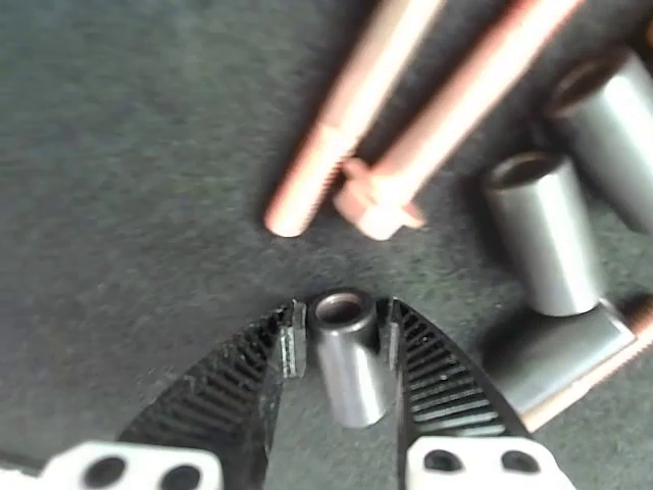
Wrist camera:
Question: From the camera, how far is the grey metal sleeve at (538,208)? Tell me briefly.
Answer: It's 10.0 centimetres away.

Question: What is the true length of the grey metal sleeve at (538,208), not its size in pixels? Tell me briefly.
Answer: It measures roughly 4.1 centimetres.

